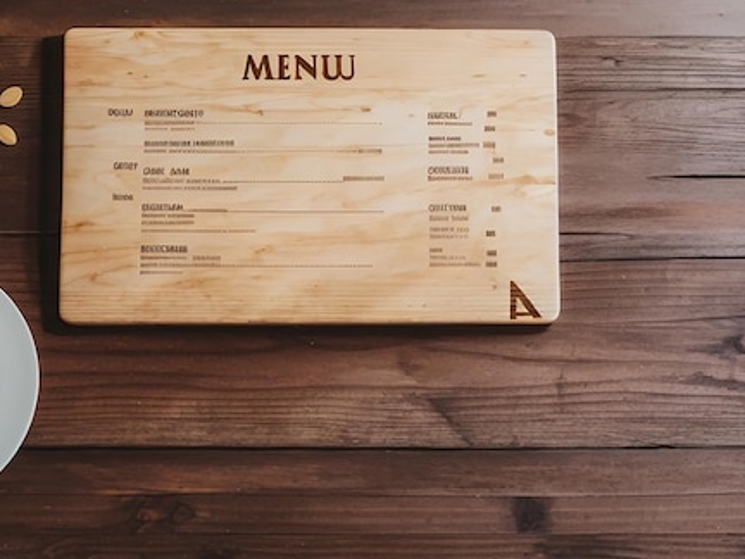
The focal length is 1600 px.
How far does the wood plank at (309, 176) lie from the point of view of this shot?
roughly 4 feet
